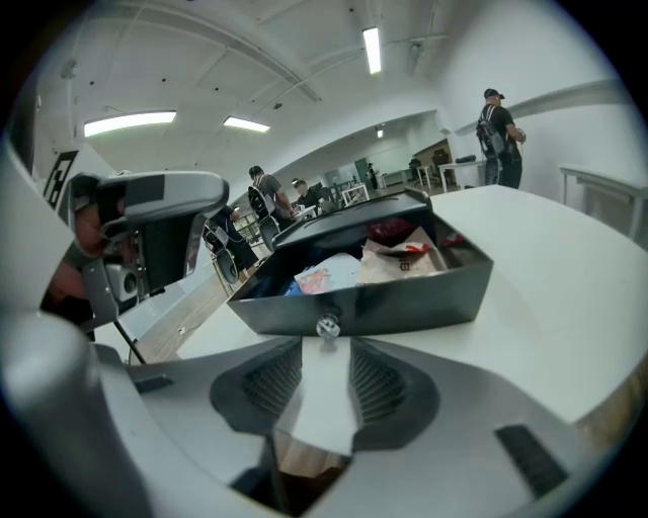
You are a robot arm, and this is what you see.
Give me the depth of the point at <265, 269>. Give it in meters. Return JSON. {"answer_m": 0.219}
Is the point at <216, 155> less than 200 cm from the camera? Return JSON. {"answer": false}
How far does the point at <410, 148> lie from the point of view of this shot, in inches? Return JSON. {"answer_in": 164.4}
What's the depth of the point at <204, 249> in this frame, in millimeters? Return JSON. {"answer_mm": 4357}
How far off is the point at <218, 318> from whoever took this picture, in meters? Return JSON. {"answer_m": 0.252}
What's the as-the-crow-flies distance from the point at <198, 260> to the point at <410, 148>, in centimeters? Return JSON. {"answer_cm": 808.4}
